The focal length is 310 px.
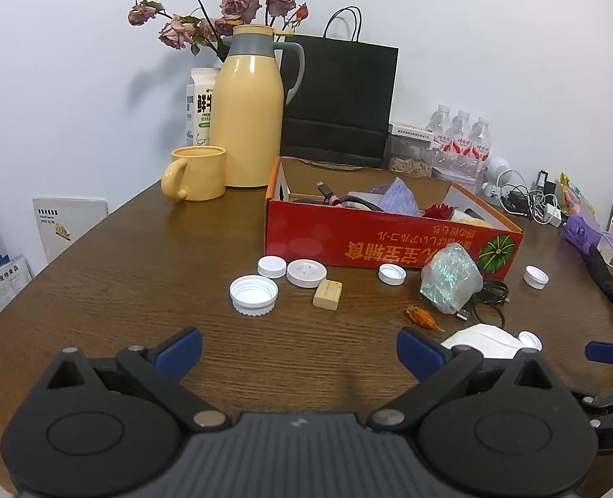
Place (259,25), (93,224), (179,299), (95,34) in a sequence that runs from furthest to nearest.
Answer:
(93,224)
(95,34)
(259,25)
(179,299)

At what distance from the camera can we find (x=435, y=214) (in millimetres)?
384

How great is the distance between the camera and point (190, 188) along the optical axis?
46.1 centimetres

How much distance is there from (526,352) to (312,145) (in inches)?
25.11

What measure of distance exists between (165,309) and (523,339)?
1.116 ft

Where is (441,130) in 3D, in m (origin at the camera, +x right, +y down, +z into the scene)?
(0.355, -0.310, 0.703)

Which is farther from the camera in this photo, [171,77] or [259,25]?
[171,77]

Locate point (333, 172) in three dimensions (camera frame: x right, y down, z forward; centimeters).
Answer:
(4.6, -13.1, 51.1)

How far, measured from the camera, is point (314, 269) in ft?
1.016

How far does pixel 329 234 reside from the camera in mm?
315

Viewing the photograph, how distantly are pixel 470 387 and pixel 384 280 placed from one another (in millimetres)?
240

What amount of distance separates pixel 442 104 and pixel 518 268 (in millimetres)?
495

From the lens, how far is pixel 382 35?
61.9 centimetres

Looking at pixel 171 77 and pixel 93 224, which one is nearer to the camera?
pixel 171 77

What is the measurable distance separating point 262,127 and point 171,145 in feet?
1.323

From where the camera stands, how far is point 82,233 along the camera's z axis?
0.890 metres

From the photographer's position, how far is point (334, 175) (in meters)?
0.514

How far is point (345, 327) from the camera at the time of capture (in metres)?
0.252

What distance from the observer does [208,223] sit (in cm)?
40.4

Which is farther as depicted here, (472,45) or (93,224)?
(93,224)

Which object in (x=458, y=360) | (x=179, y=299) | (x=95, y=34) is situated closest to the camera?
(x=458, y=360)

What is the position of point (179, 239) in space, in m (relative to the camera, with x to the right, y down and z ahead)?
(-0.157, -0.013, 0.358)

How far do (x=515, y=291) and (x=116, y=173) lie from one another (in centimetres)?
103.6
